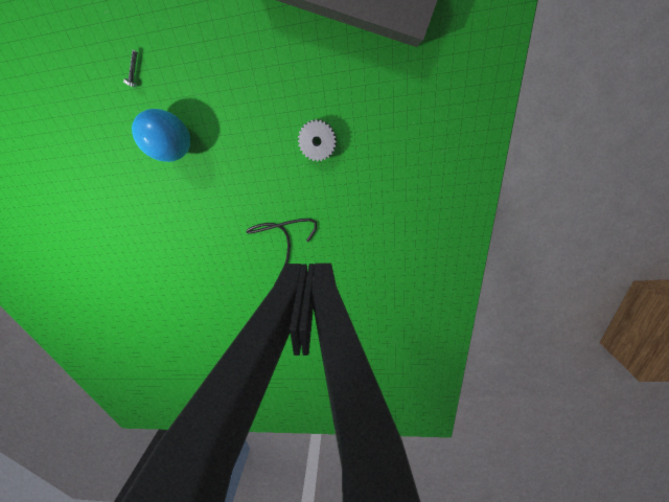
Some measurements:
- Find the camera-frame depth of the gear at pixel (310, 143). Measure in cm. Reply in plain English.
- The distance between the lens and the gear at pixel (310, 143) is 30.1 cm.
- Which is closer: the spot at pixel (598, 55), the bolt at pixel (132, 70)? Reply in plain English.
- Of the spot at pixel (598, 55) and the bolt at pixel (132, 70), the lower depth value goes to the bolt at pixel (132, 70).
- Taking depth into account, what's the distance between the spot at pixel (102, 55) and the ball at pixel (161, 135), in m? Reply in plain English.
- The straight-line distance between the spot at pixel (102, 55) and the ball at pixel (161, 135) is 0.122 m.
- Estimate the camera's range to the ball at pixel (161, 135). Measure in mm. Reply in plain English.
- The ball at pixel (161, 135) is at a depth of 276 mm.
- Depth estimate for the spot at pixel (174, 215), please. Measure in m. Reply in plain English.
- The spot at pixel (174, 215) sits 0.382 m from the camera.
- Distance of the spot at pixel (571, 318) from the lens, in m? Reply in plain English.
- The distance from the camera to the spot at pixel (571, 318) is 1.392 m.
